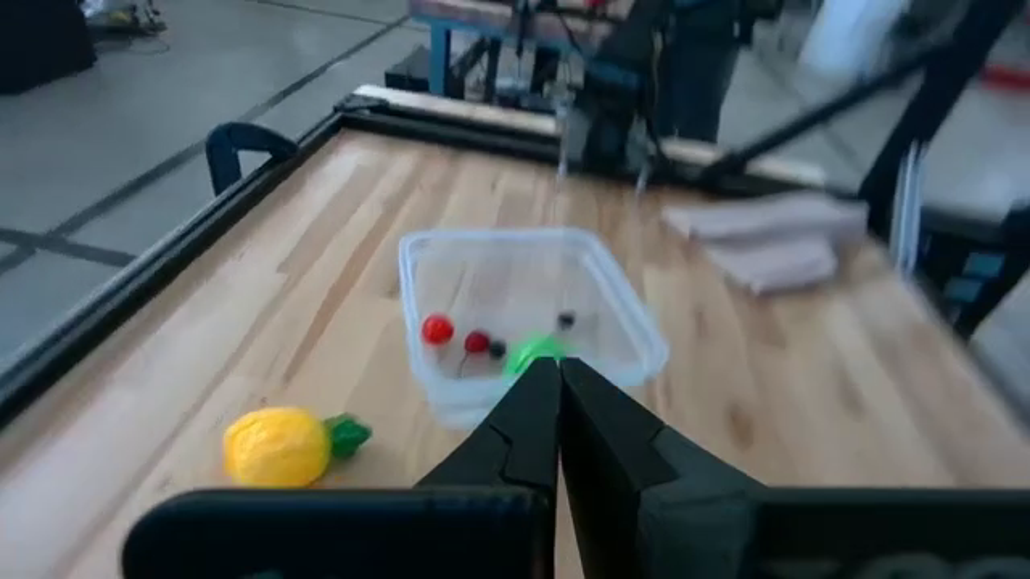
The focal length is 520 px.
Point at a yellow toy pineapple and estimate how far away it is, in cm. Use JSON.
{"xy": [280, 444], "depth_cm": 28.6}
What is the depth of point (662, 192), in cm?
69.5
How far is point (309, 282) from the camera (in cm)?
45.5
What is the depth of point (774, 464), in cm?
36.7
